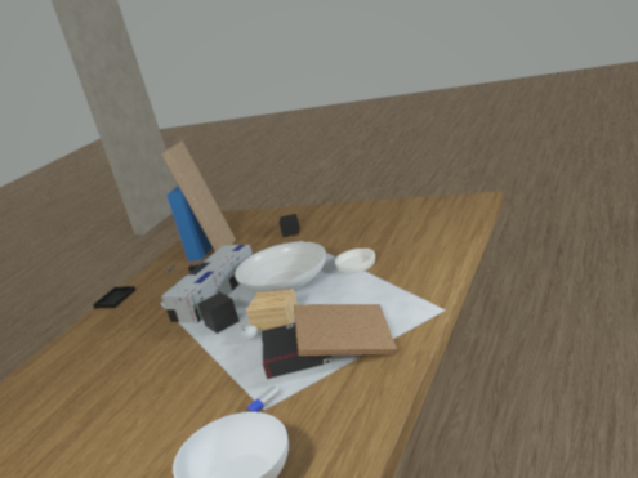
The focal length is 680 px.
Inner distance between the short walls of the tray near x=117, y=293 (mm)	66 mm
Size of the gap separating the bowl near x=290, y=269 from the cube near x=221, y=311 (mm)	41 mm
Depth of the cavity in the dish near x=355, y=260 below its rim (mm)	11 mm
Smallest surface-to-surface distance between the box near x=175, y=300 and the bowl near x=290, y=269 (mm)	14 mm
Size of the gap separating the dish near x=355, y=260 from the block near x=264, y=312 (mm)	123 mm
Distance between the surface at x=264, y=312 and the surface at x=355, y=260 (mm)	235 mm
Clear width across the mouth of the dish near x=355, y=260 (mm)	65 mm
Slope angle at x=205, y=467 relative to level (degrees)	37 degrees
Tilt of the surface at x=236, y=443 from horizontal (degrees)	41 degrees
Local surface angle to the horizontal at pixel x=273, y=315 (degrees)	89 degrees
